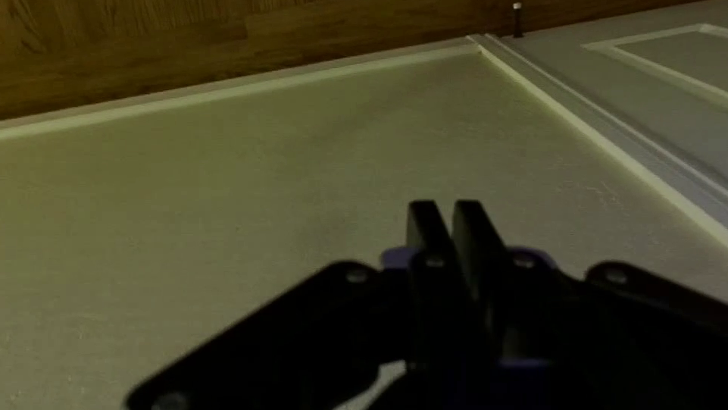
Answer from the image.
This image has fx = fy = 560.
<question>How far off is the door stop near (517, 19) from whoever took this picture (inches)? Leave out the unit.</question>
<answer>50.1</answer>
<question>How far back from the lens is the spot at pixel (42, 227) (inches)? Leave out the unit.</question>
<answer>29.4</answer>
<question>Can you see whether the spot at pixel (19, 154) or the spot at pixel (218, 164) is farther from the camera?</question>
<answer>spot at pixel (19, 154)</answer>
<question>Camera distance of the spot at pixel (684, 258) (inches)? Leave out the unit.</question>
<answer>19.0</answer>
<question>From the camera's point of view, is the spot at pixel (406, 4) more than 30 in away?</question>
<answer>Yep.</answer>
